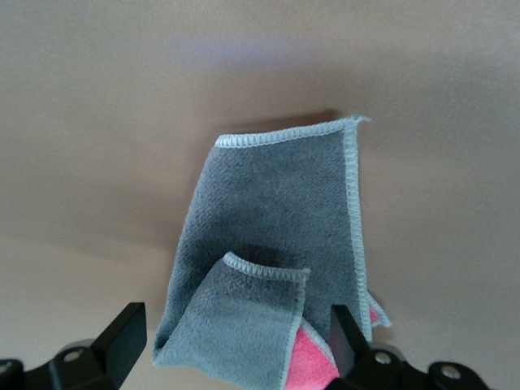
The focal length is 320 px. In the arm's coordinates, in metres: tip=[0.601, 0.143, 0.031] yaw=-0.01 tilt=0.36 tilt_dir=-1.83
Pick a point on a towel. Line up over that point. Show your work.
Towel: pixel (270, 251)
Going straight down, the gripper lands at: (242, 302)
Gap right in the image ≈ 0.014 m
Gap up in the image ≈ 0.018 m
Image right, in the arm's axes = (cos(yaw), sin(yaw)) = (cos(-0.01), sin(-0.01)) = (1.000, -0.010)
Image up, in the arm's axes = (-sin(yaw), cos(yaw)) = (0.010, 1.000)
Move = gap right * image right + gap up * image up = 0.014 * (1.000, -0.010) + 0.018 * (0.010, 1.000) = (0.014, 0.018) m
Goal = tip + move = (0.601, 0.143) + (0.014, 0.018) = (0.615, 0.161) m
Distance to move = sqrt(0.014^2 + 0.018^2) = 0.023 m
Lined up to begin with (within 0.02 m)? 0.023 >= 0.02, so no
